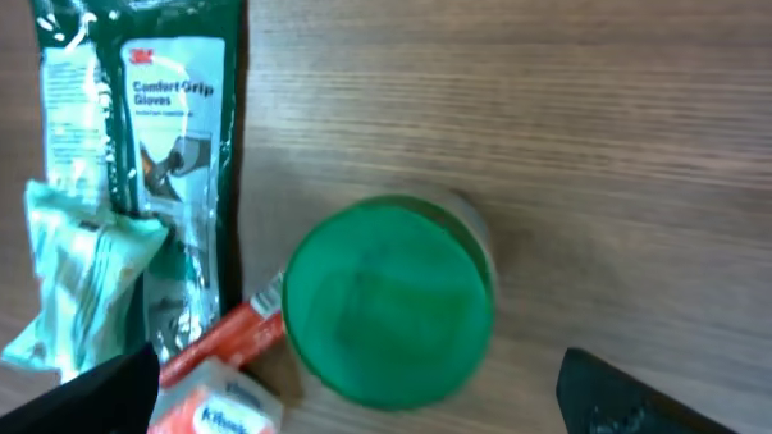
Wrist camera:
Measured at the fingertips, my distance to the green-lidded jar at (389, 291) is 3 cm.
